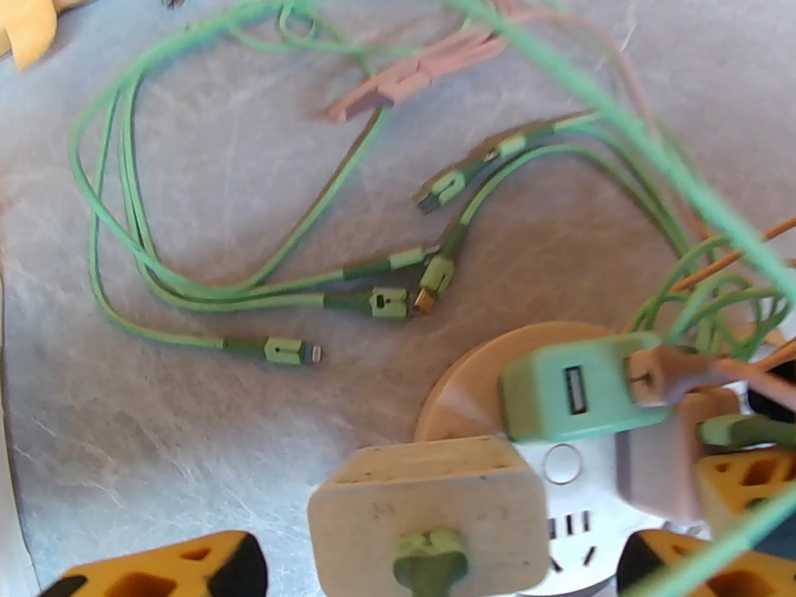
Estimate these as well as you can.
Ranked by vertical place in the image, with rank 1 nearest the top edge, which of the green plug seen at column 580, row 388 or the cream plug seen at column 433, row 522 has the lower-numbered rank? Answer in JSON. -> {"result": "the green plug"}
If the green plug seen at column 580, row 388 were exchanged with the cream plug seen at column 433, row 522, would the green plug seen at column 580, row 388 have to travel leftward in the camera's view? Answer in JSON. -> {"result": "yes"}
Which is nearer to bumping into the top border of the picture: the round beige-and-white socket seen at column 469, row 375 or the cream plug seen at column 433, row 522? Answer in JSON. -> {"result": "the round beige-and-white socket"}
In a Ken Burns effect going from the green plug seen at column 580, row 388 to the cream plug seen at column 433, row 522, does the view drift left or right? Answer in JSON. -> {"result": "left"}
